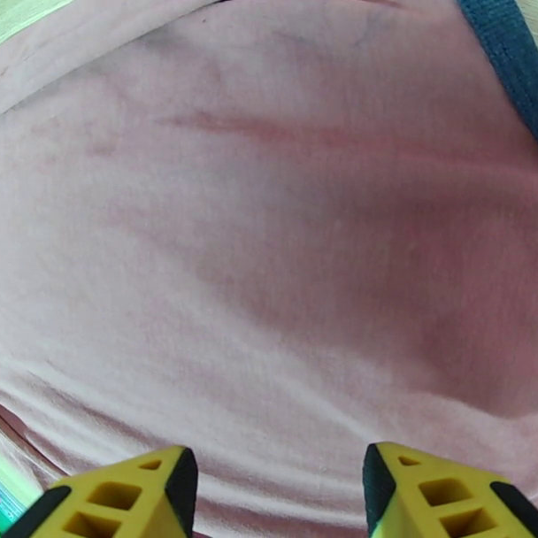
If I flick the navy-trimmed hem at pixel (497,21) sideways toward whichever left-or-right border of the image is closest, does it go right or left?
Answer:
right
To move the navy-trimmed hem at pixel (497,21) off the picture by the shortest route, should it be slid left or right?
Answer:
right
